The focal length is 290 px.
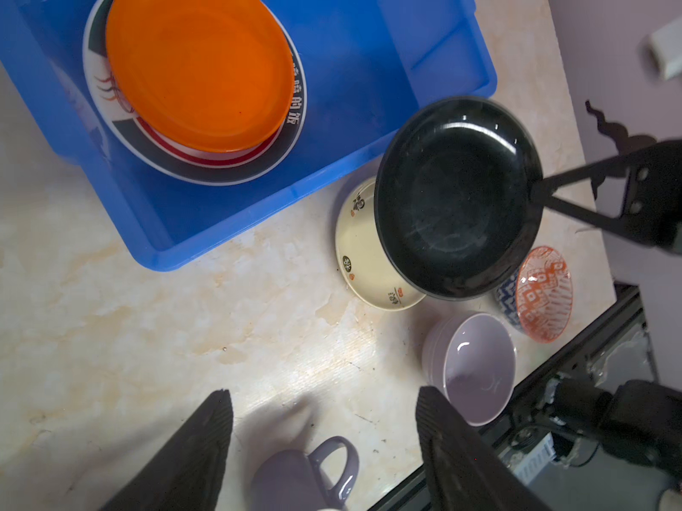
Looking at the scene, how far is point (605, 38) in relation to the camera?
53.1 cm

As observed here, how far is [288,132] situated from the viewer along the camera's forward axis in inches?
10.78

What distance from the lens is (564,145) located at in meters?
0.53

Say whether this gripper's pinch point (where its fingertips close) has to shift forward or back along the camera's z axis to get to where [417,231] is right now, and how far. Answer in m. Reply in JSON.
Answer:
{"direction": "forward", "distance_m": 0.147}

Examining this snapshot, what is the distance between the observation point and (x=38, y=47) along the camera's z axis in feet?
0.46

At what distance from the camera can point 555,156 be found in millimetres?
512

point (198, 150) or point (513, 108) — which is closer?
point (198, 150)

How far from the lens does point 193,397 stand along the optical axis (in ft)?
0.85

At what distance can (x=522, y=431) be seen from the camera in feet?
1.45

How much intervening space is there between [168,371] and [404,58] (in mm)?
426

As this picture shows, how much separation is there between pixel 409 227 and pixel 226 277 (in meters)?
0.18

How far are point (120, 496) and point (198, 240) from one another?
0.14 metres

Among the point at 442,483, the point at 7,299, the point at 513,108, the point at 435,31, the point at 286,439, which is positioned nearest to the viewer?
the point at 442,483

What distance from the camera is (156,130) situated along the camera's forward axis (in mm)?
218

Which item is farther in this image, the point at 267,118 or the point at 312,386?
the point at 312,386

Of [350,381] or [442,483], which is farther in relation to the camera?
[350,381]

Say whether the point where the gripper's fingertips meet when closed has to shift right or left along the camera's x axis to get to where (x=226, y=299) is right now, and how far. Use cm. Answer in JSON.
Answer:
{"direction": "left", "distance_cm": 10.4}

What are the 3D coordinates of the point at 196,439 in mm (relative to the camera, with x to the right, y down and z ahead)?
(-36, 43, 70)

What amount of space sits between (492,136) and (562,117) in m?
0.41

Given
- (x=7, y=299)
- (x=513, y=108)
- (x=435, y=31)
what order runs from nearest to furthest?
(x=7, y=299) < (x=435, y=31) < (x=513, y=108)

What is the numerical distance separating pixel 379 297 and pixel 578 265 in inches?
16.51

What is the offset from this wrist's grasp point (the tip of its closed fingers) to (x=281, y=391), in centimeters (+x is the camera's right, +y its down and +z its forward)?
(-5.5, 8.3, 20.2)

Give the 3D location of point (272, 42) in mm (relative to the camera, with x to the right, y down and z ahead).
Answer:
(-66, -190, 263)

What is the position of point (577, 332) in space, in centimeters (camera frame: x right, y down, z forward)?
(40.4, 12.3, 52.9)

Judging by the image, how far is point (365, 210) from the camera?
346mm

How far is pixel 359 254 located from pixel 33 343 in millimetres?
301

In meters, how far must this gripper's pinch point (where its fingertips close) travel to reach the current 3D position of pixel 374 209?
0.15
